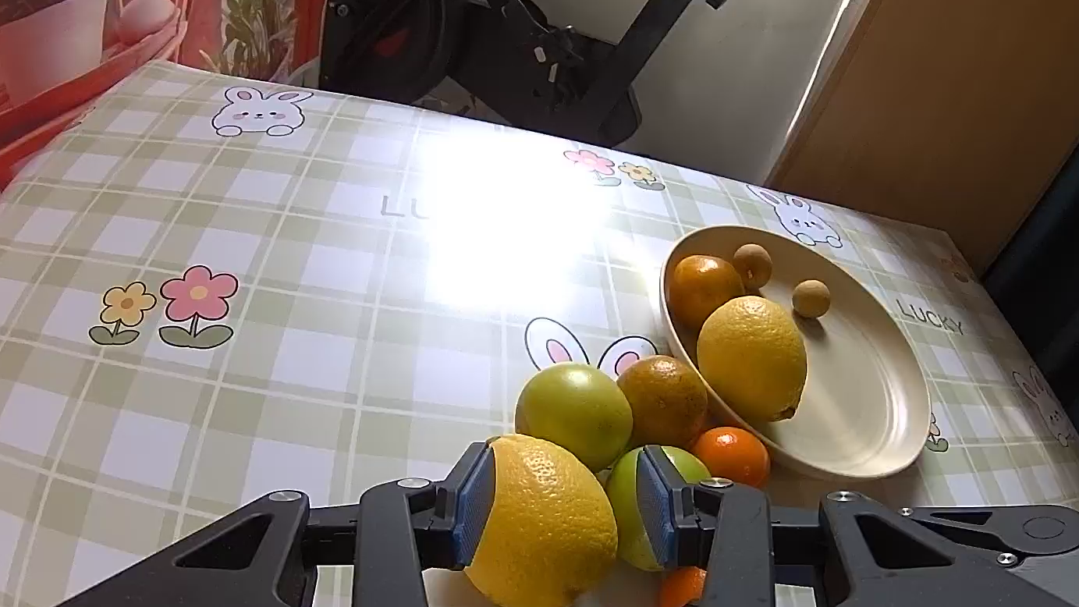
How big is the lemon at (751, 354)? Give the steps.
Actual span ≈ 5.9 cm
Edges: (751, 296), (751, 420)
Apparent span = 420 - 296 = 124 px
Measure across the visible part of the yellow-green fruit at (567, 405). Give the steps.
Actual span ≈ 4.5 cm
Edges: (526, 384), (629, 438)
Apparent span = √((629 - 526)² + (438 - 384)²) = 116 px
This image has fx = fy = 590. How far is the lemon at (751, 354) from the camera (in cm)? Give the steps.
Depth = focal length × actual span / apparent span = 590 × 5.9 / 124 = 28.1 cm
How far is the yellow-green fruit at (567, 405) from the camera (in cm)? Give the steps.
Depth = focal length × actual span / apparent span = 590 × 4.5 / 116 = 22.9 cm
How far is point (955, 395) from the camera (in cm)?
36.7
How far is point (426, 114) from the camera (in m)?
0.415
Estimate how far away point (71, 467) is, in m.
0.164
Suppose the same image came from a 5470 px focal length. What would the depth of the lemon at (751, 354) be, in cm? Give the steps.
Depth = focal length × actual span / apparent span = 5470 × 5.9 / 124 = 260.3 cm
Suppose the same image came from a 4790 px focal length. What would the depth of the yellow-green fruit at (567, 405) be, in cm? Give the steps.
Depth = focal length × actual span / apparent span = 4790 × 4.5 / 116 = 185.8 cm
